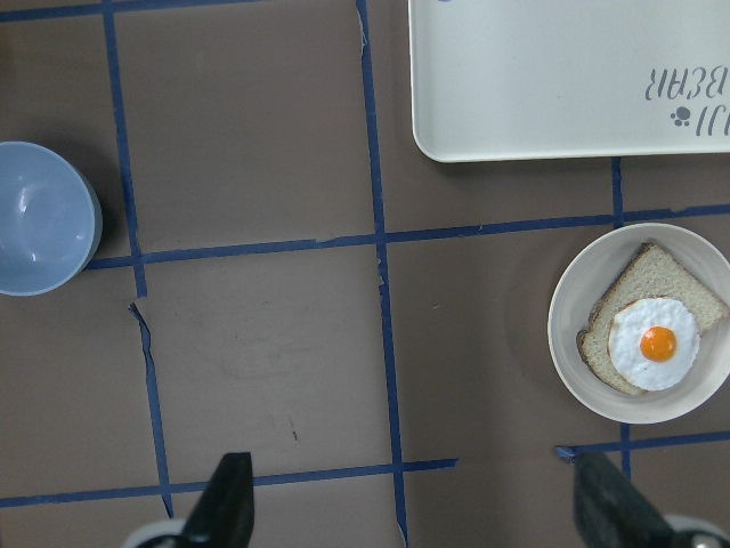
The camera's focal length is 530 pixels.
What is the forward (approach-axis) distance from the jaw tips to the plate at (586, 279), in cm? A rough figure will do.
about 37 cm
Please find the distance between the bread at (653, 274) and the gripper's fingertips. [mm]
about 446 mm
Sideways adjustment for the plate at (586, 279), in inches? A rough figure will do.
right 8 in
